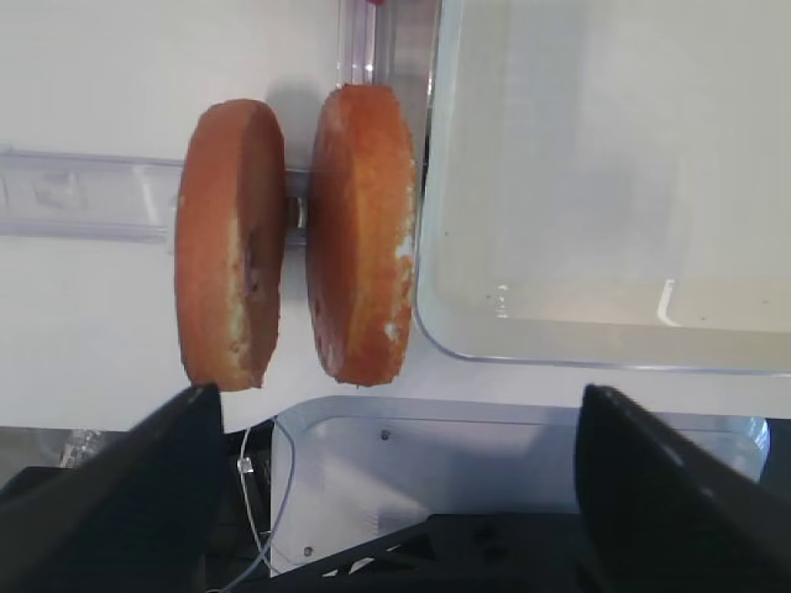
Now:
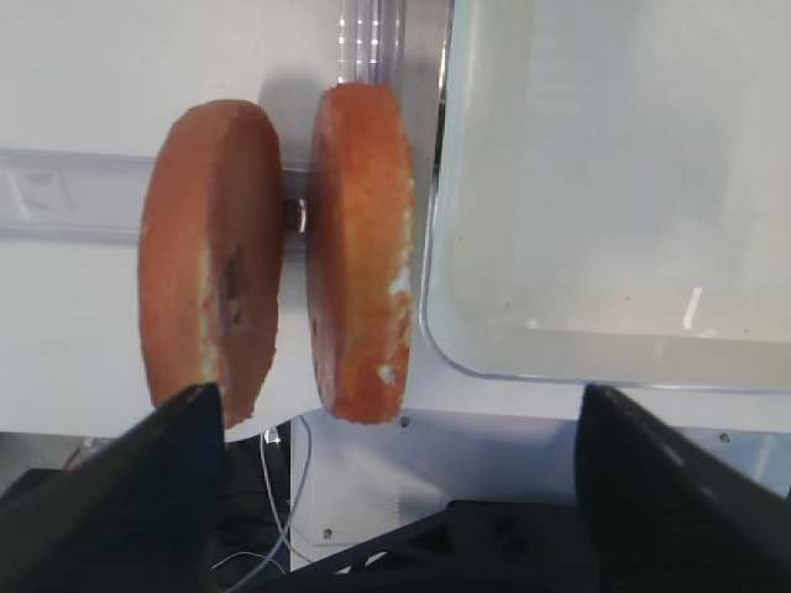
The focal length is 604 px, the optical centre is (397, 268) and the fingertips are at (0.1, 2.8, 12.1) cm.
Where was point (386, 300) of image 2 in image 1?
[392, 263]
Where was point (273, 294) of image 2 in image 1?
[276, 283]
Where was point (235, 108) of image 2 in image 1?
[253, 105]
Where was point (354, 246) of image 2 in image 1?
[364, 215]
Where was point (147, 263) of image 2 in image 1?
[184, 230]
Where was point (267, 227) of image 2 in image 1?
[275, 217]
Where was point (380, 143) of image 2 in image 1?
[384, 129]
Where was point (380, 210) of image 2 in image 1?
[387, 184]
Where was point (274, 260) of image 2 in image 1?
[279, 250]
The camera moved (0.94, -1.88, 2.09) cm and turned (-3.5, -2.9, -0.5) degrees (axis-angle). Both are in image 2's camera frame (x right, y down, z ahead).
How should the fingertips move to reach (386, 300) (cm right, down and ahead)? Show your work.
Match in image 1: (392, 263)
Lens distortion: small
Corrected for the turn = (392, 263) rotated by (3.5, 2.9, 0.5) degrees = (423, 226)
Disparity in y = 226 - 300 = -74 px
Pixels from centre = 226 - 268 = -42 px
Depth = (focal length * move down - pixels from centre * move ahead) / disparity = (604 * (-1.88) - (-42) * 2.09) / (-74) = (-1135.52 - (-87.78)) / (-74) = -1047.74 / (-74) = 14.2 cm
Right of the camera = (x - centre x) * depth / focal length = (386 - 397) * 14.2 / 604 = -0.3 cm
Down from the camera = (y - centre y) * depth / focal length = (300 - 268) * 14.2 / 604 = 0.8 cm
Offset = (right, down, depth) - fingertips = (-0.3, 0.8, 14.2) - (0.1, 2.8, 12.1) = (-0.4, -2.0, 2.1) cm
Is that point where the fingertips would close? no
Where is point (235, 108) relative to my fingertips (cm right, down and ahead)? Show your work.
Match in image 1: (253, 105)
Lens distortion: small
Corrected for the turn = (253, 105) rotated by (3.5, 2.9, 0.5) degrees = (284, 66)
Disparity in x = 284 - 235 = 49 px
Pixels from centre = 284 - 397 = -113 px
Depth = (focal length * move right - pixels from centre * move ahead) / disparity = (604 * 0.94 - (-113) * 2.09) / 49 = (567.76 - (-236.17)) / 49 = 803.93 / 49 = 16.4 cm
Right of the camera = (x - centre x) * depth / focal length = (235 - 397) * 16.4 / 604 = -4.4 cm
Down from the camera = (y - centre y) * depth / focal length = (108 - 268) * 16.4 / 604 = -4.3 cm
Offset = (right, down, depth) - fingertips = (-4.4, -4.3, 16.4) - (0.1, 2.8, 12.1) = (-4.5, -7.1, 4.3) cm
Is that point where the fingertips would close? no
